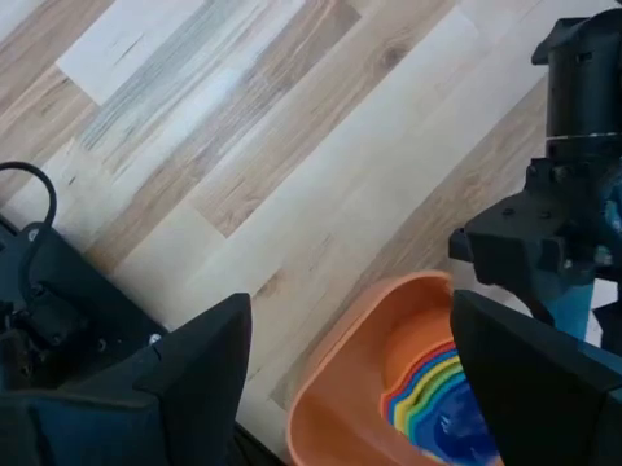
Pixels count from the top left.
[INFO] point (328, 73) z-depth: 313 millimetres
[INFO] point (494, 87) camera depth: 327 millimetres
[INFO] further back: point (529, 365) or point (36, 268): Point (36, 268)
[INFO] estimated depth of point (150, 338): 290 millimetres
